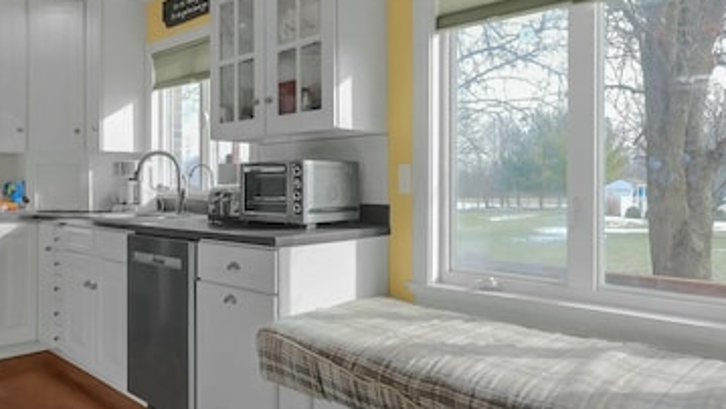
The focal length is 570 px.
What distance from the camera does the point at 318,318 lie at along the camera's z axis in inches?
82.3

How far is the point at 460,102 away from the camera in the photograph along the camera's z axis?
244cm

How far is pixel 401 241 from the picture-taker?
2.56m

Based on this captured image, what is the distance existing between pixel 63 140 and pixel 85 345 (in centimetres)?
161

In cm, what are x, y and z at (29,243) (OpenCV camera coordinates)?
(-224, 26, 388)

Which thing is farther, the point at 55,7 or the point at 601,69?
the point at 55,7

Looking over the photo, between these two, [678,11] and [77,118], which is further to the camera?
[77,118]

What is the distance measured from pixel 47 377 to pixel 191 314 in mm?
1604

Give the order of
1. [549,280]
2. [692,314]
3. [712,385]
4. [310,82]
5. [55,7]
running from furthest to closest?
[55,7] → [310,82] → [549,280] → [692,314] → [712,385]

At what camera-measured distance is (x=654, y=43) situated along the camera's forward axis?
6.22 feet

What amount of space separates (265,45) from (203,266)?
1.06 meters

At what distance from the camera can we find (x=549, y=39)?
2.15 m

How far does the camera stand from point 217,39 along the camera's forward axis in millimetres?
2973

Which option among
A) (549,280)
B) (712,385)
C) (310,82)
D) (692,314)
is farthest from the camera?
(310,82)

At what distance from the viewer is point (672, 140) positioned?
1.87 m

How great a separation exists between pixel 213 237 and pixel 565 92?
1530 millimetres

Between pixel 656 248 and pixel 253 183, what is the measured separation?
1703 mm

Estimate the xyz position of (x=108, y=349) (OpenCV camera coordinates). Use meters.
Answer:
(-1.37, 0.77, 3.12)

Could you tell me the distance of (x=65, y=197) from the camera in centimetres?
437

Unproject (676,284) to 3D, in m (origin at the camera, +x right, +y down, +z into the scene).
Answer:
(1.05, 0.26, 1.86)

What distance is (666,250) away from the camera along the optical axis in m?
1.89

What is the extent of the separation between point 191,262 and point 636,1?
6.70 ft
